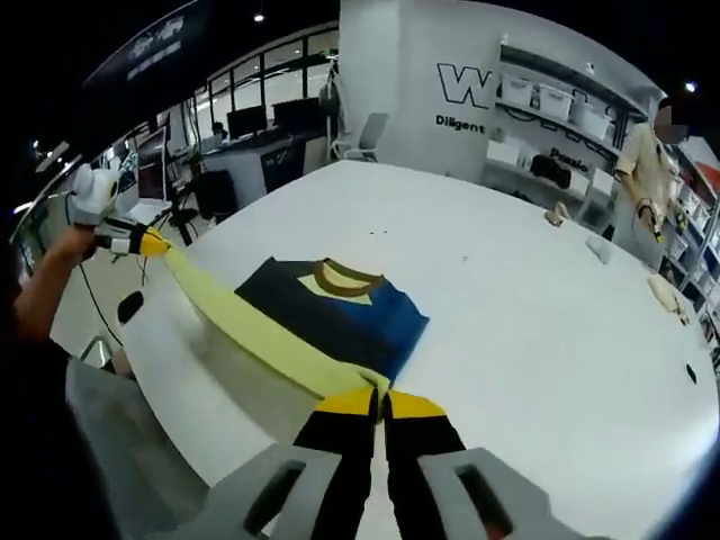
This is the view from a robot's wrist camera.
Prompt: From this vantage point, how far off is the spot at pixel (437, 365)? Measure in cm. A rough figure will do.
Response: 32cm

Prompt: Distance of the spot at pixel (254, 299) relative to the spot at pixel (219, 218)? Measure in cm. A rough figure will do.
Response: 240cm

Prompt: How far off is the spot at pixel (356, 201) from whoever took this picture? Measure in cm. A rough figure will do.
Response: 70cm

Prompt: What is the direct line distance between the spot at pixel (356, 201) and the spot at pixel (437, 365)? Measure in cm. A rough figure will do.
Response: 55cm

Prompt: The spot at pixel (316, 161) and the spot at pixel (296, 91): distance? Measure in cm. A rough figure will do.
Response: 182cm

